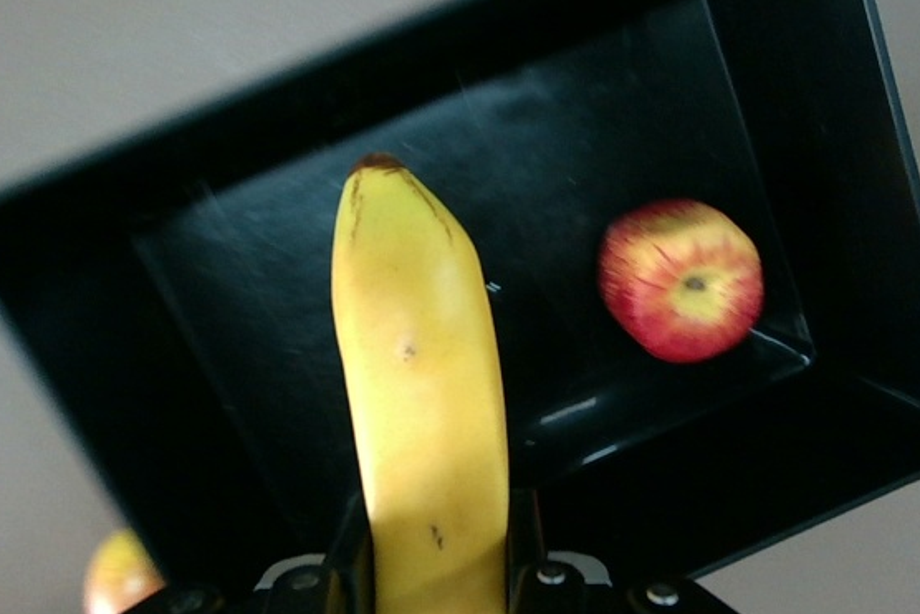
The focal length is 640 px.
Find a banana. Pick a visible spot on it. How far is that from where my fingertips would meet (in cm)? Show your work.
Where the fingertips would meet: pixel (446, 527), depth ≈ 16.4 cm
Banana: pixel (412, 318), depth ≈ 13.2 cm
Ahead = object depth - fingertip depth = 13.2 - 16.4 = -3.2 cm
Right of the fingertips ≈ -0.5 cm
Down from the fingertips ≈ -5.5 cm
Straight-line distance = √(ahead² + right² + down²) = √((-3.2)² + (-0.5)² + (-5.5)²) = 6.4 cm
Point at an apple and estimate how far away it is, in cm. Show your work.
Pixel: (682, 285)
Opposite edges: (620, 217), (742, 338)
Span in pixels = √((742 - 620)² + (338 - 217)²) = 172 px
True span ≈ 7.6 cm
Depth = focal length · true span / span in pixels = 640 · 7.6 / 172 = 28.3 cm
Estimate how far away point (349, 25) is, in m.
0.299
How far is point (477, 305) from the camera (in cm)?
13.8
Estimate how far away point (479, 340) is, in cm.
13.7
